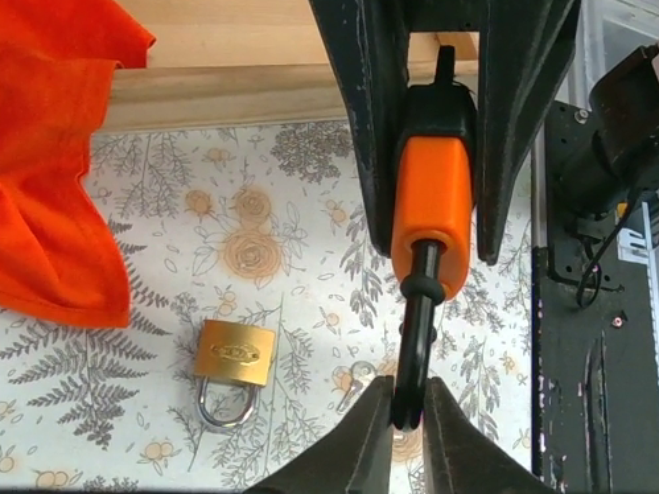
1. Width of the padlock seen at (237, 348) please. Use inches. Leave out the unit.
1.8
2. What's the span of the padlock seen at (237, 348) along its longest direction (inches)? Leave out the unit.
2.7
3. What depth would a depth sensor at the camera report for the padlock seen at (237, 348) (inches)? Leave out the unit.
15.0
